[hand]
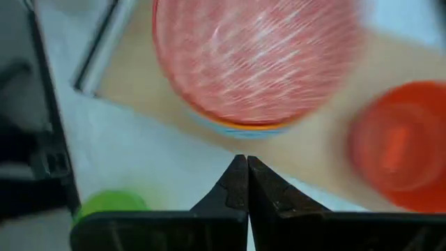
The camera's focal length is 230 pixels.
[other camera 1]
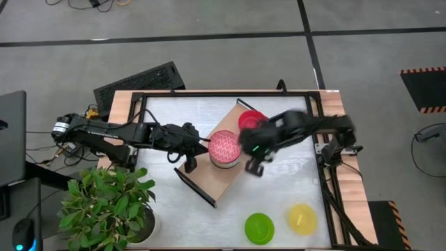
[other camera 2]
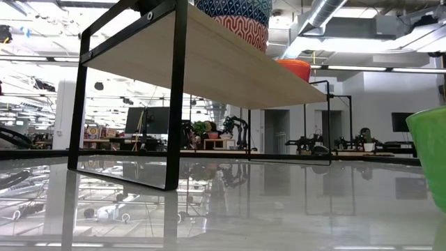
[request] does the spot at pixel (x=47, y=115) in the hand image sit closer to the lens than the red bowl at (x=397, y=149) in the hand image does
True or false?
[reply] false
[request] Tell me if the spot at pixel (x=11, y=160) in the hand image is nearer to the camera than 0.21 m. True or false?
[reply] false
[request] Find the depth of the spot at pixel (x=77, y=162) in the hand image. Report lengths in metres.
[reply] 0.411 m or so.
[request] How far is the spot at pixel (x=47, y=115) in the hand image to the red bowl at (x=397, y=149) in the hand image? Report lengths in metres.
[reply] Roughly 0.543 m in a straight line.
